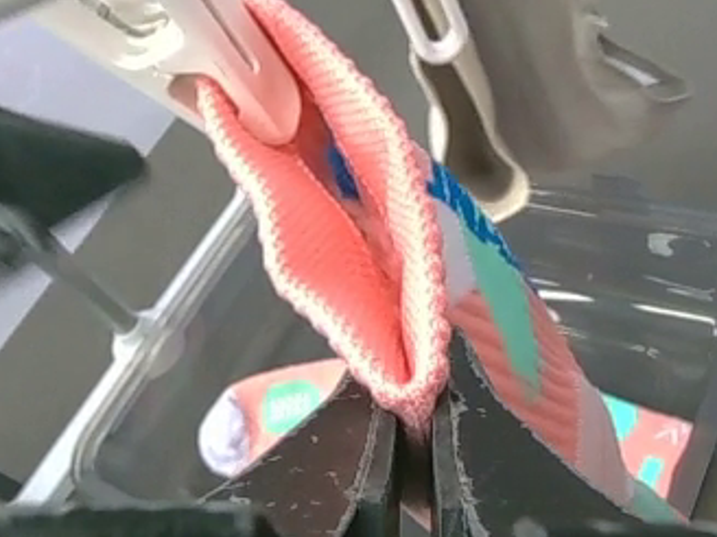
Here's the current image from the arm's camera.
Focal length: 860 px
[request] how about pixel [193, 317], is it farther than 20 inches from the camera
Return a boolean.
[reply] true
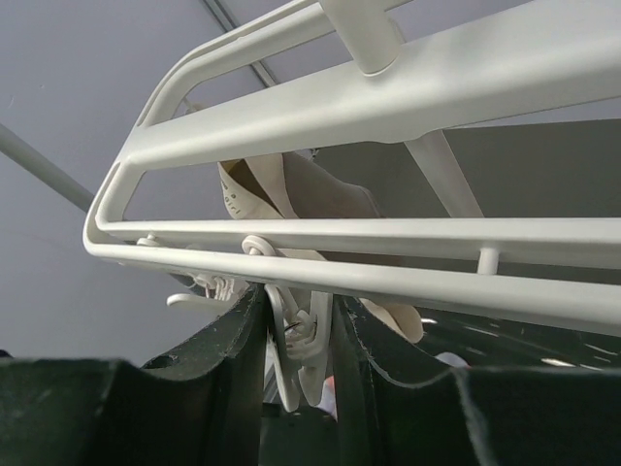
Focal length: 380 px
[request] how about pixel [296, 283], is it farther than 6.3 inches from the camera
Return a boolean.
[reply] false
